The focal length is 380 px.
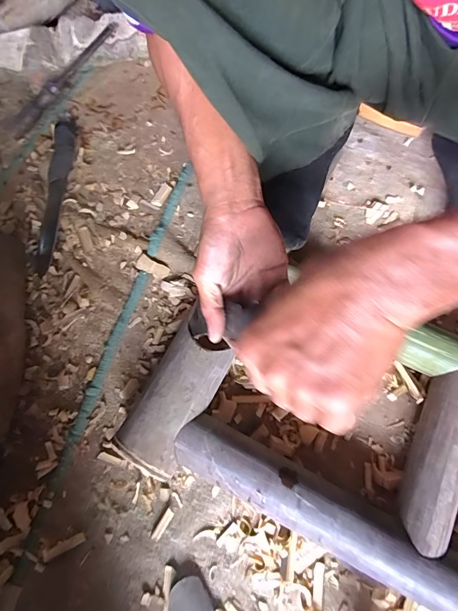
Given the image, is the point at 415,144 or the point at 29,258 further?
the point at 415,144

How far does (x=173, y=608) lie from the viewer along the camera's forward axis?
403mm

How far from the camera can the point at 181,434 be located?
15.76 inches

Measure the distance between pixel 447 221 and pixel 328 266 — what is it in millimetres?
66

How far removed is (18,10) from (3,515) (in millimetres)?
742

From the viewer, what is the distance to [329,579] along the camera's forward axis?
419 mm

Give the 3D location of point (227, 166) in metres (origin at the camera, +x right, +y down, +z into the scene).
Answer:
(-0.001, -0.135, 0.360)

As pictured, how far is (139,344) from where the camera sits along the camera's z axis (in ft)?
1.625

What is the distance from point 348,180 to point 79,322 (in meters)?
0.447

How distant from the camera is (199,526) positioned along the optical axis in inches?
17.00

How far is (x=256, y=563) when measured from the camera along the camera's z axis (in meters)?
0.418

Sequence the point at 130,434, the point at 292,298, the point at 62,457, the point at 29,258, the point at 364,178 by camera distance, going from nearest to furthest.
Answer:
1. the point at 292,298
2. the point at 130,434
3. the point at 62,457
4. the point at 29,258
5. the point at 364,178

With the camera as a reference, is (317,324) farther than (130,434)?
No

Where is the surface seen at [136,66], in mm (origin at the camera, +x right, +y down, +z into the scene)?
(-155, -403, 621)

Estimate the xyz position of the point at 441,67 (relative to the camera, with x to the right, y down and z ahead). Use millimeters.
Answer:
(196, -221, 344)

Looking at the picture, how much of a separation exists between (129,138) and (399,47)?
1.372ft

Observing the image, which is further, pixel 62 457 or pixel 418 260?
pixel 62 457

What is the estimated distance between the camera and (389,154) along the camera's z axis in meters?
0.588

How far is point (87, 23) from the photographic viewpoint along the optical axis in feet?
1.972

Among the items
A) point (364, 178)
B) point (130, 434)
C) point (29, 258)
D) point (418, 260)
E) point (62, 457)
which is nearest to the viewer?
point (418, 260)

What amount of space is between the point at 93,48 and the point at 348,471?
0.713 meters

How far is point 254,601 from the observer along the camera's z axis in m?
0.412

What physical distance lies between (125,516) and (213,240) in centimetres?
32.7
